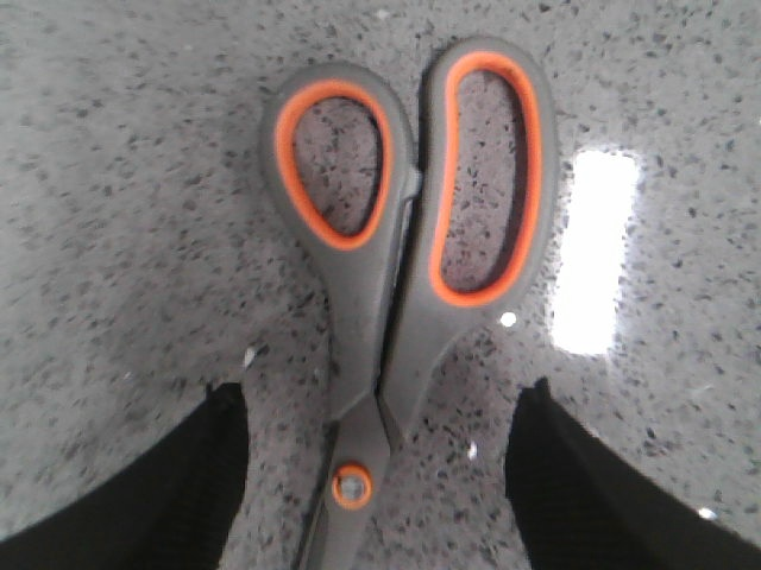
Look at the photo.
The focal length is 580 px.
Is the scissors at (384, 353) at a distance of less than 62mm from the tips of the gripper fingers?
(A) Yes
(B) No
A
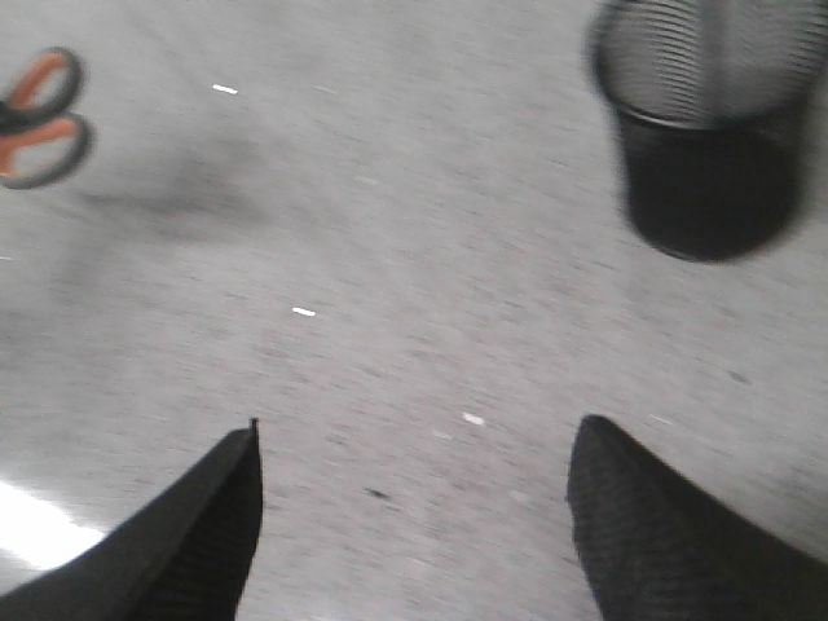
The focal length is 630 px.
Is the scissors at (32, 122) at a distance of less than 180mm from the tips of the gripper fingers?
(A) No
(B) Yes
A
